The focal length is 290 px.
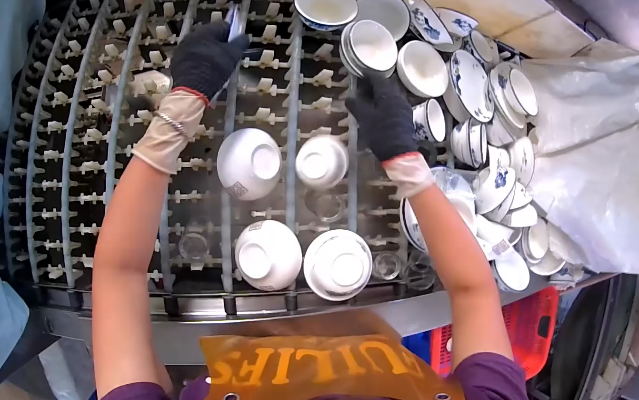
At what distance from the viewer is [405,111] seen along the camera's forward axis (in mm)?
373

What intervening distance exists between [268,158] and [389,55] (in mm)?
275

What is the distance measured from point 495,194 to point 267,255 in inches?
15.92

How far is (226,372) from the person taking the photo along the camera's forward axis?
0.793 feet

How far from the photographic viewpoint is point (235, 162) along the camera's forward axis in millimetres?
406

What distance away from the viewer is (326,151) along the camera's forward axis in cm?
40.4

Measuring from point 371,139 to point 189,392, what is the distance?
1.201 ft

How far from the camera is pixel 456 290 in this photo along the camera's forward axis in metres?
0.349

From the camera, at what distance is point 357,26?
1.406 feet

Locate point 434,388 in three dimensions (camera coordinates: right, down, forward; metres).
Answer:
(0.101, 0.173, 0.213)

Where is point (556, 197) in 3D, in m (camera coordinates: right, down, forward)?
(0.516, -0.010, 0.488)

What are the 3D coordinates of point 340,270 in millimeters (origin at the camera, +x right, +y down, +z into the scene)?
(30, 104, 426)

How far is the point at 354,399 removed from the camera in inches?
7.48

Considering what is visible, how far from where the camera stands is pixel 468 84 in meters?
0.499

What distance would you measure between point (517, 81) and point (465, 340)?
54.8cm

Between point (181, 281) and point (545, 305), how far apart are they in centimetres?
130.0

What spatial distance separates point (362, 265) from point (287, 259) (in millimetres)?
114

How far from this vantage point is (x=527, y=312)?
80.2 cm
